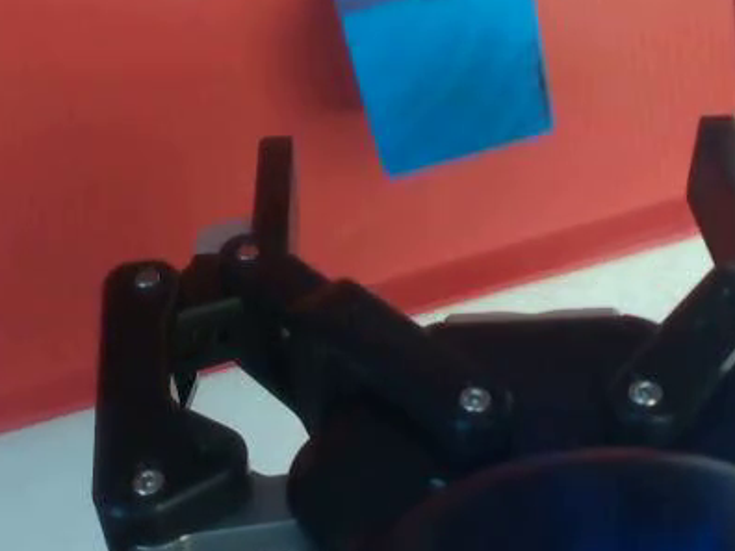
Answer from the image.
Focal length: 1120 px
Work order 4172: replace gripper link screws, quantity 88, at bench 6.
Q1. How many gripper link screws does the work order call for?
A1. The work order calls for 88 screws.

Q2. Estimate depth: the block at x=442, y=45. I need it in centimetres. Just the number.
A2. 29.7

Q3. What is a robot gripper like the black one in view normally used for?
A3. It is used to grasp, hold and move objects.

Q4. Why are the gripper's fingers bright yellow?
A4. They aren't yellow; they're black.

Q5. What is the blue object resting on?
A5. A red surface.

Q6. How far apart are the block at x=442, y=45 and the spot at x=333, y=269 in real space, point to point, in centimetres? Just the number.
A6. 11.3

